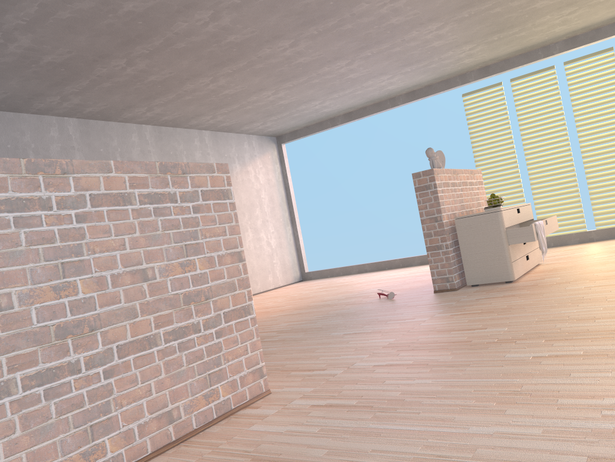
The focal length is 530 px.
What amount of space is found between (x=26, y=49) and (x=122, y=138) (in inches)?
94.3

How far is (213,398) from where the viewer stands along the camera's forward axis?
212cm

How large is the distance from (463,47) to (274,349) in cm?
432

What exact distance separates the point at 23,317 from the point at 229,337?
867mm

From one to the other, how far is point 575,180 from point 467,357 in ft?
16.5

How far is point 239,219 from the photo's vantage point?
792cm

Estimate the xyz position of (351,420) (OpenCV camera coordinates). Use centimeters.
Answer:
(15, 66, 186)

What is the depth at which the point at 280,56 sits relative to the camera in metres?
5.21

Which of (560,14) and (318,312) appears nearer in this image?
(318,312)

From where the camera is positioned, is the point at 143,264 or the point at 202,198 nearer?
the point at 143,264

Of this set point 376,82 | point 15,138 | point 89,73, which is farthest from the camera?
point 376,82

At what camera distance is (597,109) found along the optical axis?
6353 millimetres

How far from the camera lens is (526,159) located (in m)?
6.85

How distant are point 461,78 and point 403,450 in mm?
6518

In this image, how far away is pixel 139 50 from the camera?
175 inches

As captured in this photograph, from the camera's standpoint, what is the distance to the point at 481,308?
3484 millimetres

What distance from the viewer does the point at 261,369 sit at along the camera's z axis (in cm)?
238

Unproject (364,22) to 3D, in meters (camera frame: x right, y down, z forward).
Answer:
(0.51, -1.86, 4.76)

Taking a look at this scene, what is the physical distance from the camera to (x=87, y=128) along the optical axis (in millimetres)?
6064

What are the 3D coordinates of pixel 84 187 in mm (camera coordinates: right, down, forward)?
(-756, -148, 1810)

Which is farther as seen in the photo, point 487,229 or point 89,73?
point 89,73

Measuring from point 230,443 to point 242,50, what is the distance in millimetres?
3881

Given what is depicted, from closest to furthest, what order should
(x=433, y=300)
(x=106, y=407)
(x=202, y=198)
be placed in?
(x=106, y=407) < (x=202, y=198) < (x=433, y=300)
